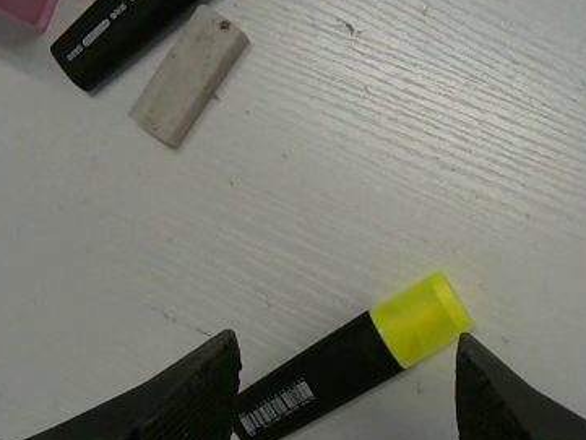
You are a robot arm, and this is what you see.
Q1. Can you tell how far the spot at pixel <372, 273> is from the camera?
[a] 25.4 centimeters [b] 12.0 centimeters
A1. [a]

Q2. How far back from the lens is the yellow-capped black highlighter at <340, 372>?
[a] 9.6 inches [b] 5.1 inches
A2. [a]

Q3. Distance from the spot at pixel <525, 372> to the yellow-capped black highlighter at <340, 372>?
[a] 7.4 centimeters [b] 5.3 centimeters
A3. [a]

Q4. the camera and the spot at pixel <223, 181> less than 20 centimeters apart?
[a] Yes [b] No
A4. [b]

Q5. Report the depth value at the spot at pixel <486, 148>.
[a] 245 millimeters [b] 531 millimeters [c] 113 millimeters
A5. [a]

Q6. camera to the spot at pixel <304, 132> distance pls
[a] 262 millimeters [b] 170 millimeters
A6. [a]

